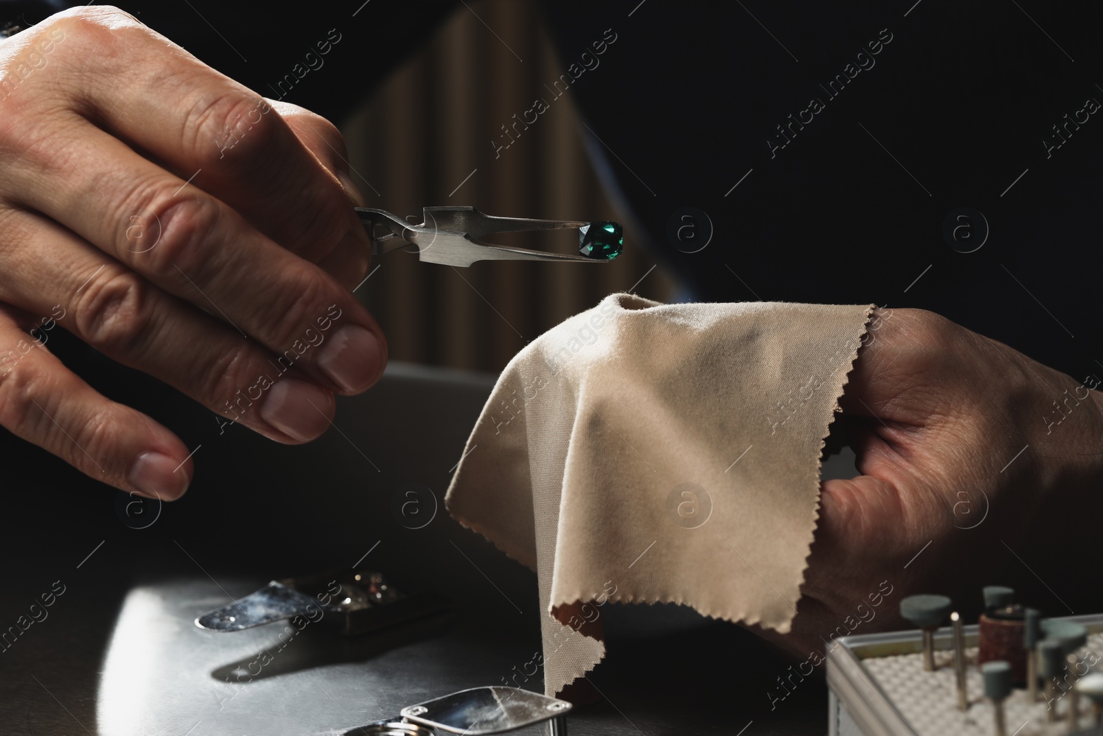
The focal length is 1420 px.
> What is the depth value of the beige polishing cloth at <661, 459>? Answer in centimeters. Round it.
approximately 33cm
